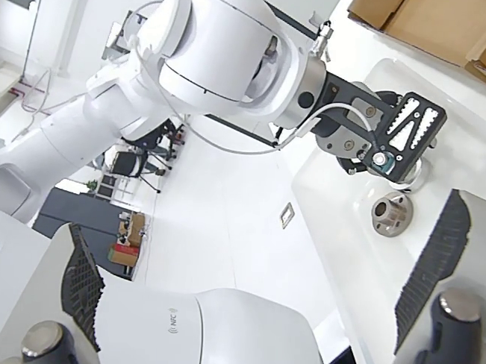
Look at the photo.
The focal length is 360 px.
What width must the gripper clear to close on the bushing near (x=391, y=212)?

48 mm

